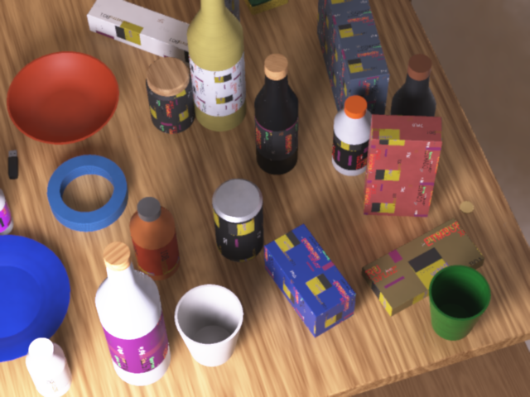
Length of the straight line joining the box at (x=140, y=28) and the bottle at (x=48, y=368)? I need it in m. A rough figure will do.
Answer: ~0.6 m
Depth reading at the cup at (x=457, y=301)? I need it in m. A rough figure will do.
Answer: ~1.7 m
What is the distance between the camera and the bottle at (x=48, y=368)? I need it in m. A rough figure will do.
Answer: ~1.6 m
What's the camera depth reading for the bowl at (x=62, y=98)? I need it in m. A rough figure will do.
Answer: ~1.9 m
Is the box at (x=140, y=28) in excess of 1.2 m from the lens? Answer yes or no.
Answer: yes
